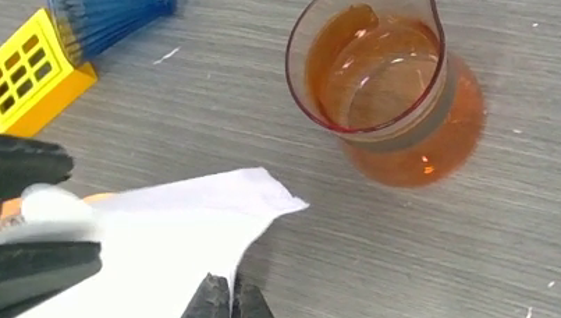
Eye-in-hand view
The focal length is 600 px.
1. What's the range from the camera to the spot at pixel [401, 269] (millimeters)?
Approximately 379 millimeters
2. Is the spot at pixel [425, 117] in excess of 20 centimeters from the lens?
Yes
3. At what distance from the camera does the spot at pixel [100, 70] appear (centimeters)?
Approximately 49.2 centimeters
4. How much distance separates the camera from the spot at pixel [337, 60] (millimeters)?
Approximately 339 millimeters
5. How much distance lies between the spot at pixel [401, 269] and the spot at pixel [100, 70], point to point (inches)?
Approximately 11.3 inches
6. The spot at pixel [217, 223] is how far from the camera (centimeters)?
Approximately 15.7 centimeters
